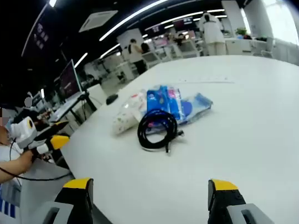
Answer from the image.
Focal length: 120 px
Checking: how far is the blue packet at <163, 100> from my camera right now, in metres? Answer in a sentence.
In camera coordinates, the blue packet at <163, 100> has a depth of 0.350 m.
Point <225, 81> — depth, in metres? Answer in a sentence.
Looking through the camera, point <225, 81> is about 0.416 m away.
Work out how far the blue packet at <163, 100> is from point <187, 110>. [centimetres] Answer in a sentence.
The vector from the blue packet at <163, 100> to point <187, 110> has a length of 7.8 cm.
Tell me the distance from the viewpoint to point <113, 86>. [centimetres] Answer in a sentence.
In camera coordinates, point <113, 86> has a depth of 452.2 cm.
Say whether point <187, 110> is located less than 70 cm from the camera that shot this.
yes
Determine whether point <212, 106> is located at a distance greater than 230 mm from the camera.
yes
